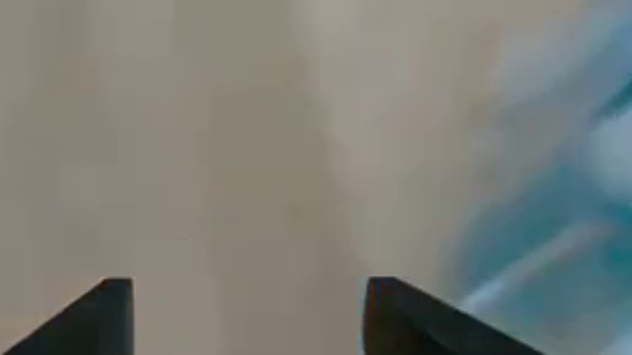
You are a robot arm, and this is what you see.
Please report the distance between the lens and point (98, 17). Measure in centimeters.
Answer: The depth is 25.3 centimeters.
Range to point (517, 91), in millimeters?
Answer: It's 285 millimeters away.
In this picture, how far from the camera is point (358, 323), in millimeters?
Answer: Point (358, 323) sits about 228 millimeters away.
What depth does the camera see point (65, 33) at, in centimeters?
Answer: Somewhere near 24.6 centimeters.
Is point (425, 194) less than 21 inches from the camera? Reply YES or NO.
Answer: YES
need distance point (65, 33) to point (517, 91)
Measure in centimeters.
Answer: Just about 16.2 centimeters.
